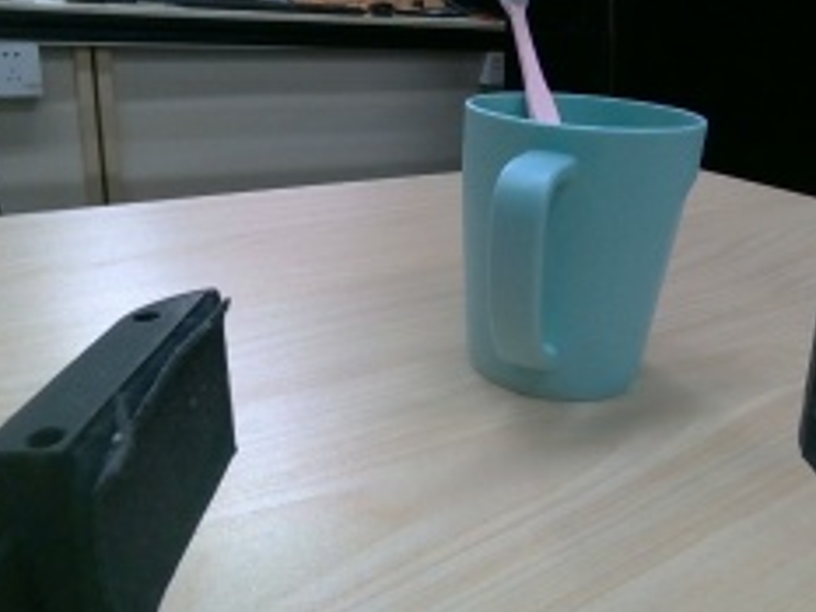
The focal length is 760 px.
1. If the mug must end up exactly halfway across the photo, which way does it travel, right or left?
left
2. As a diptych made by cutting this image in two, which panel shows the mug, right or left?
right
